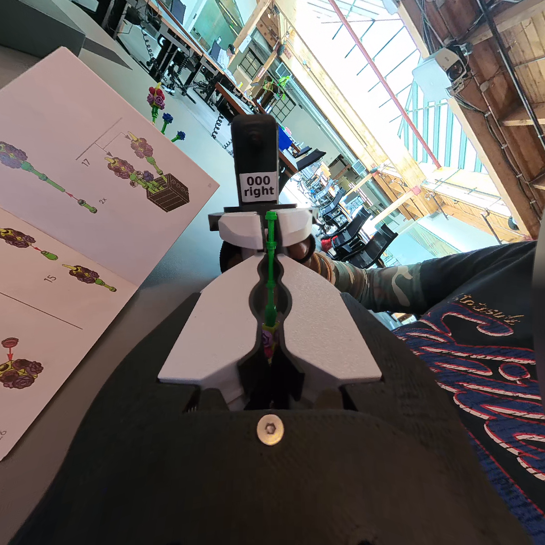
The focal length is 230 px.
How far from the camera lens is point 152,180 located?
0.538 ft

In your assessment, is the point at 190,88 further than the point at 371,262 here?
Yes

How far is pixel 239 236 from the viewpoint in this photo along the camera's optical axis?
4.98 inches

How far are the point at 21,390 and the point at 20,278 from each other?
5.7cm

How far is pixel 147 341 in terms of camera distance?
0.243ft

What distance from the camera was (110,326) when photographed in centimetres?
13.7

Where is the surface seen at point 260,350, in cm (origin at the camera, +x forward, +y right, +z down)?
(7.2, -0.4, 2.5)

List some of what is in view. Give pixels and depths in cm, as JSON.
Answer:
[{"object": "flower stem", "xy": [270, 274], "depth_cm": 12.4}, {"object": "open booklet", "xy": [88, 206], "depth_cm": 14.9}, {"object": "table", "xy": [182, 271], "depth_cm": 21.3}]

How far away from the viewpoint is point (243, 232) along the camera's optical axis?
0.12 meters

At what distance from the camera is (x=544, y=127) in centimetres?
306.8

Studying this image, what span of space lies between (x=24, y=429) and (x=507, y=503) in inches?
11.27

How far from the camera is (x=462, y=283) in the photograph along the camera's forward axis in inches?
12.92

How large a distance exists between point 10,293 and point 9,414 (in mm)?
55

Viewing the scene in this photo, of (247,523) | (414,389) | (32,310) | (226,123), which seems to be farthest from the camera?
(226,123)

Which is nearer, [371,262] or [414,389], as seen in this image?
[414,389]

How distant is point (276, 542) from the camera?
3.6cm

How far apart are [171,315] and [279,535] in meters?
0.07

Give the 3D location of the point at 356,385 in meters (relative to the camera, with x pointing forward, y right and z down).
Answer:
(0.062, 0.023, 0.031)
